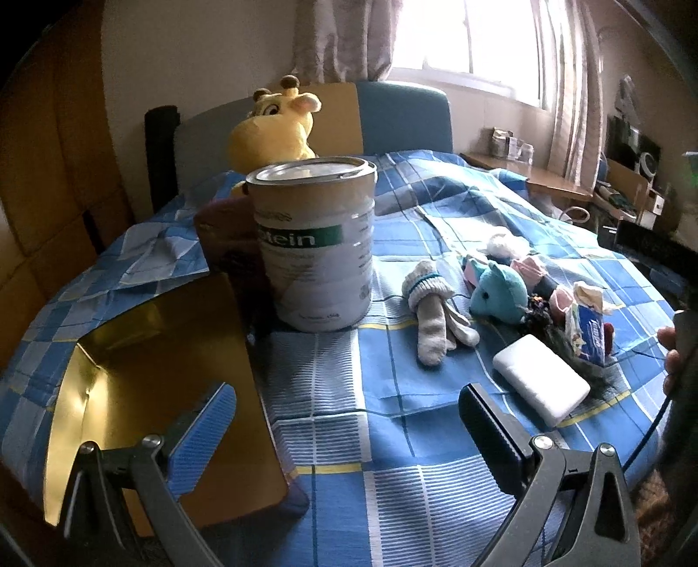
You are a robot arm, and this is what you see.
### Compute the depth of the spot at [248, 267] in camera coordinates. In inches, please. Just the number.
12.8

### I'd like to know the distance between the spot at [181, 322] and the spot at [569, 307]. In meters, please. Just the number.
0.489

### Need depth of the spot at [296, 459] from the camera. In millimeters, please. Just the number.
184

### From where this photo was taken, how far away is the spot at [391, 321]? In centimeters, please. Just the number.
30.4

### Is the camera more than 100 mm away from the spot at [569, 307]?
Yep

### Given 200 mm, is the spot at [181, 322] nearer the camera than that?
Nope

